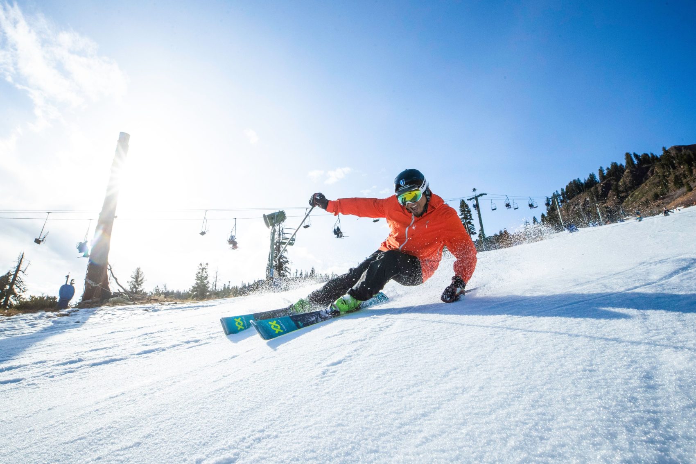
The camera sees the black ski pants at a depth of 2.50m.
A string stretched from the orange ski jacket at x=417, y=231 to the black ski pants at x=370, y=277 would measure 0.62m.
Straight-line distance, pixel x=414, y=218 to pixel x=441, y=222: 0.23m.
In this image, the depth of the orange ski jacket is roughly 2.79m.
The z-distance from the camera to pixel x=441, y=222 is 2.76m.
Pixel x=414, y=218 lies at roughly 2.80m from the camera.
